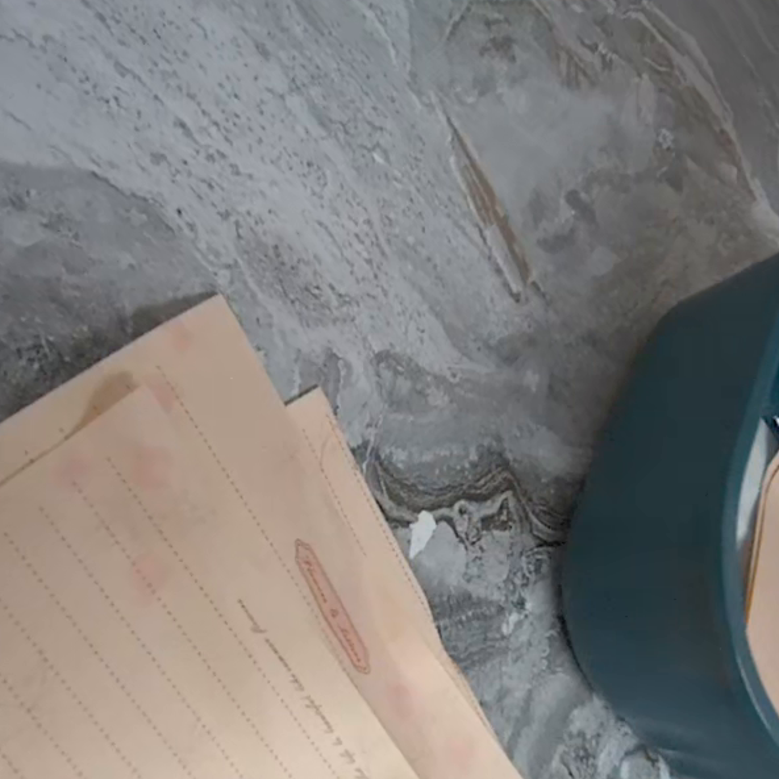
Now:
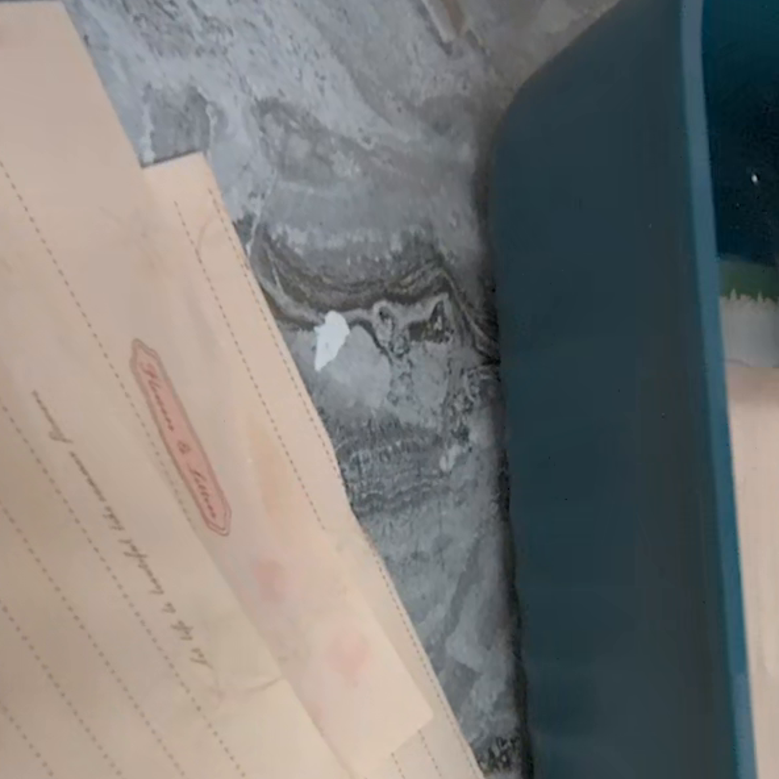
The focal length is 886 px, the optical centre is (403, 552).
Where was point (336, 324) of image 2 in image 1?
[426, 521]
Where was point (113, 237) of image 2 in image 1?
[271, 468]
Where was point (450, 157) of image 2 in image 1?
[517, 382]
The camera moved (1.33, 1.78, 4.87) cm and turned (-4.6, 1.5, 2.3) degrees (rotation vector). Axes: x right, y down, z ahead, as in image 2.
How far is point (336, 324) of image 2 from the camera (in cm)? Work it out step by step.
Same point in image 1: (426, 521)
Lens distortion: small, but non-square pixels can throw off triangulation
Depth: about 18.3 cm
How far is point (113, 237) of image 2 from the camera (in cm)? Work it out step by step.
Same point in image 1: (271, 468)
Lens distortion: small, but non-square pixels can throw off triangulation
Depth: about 15.3 cm
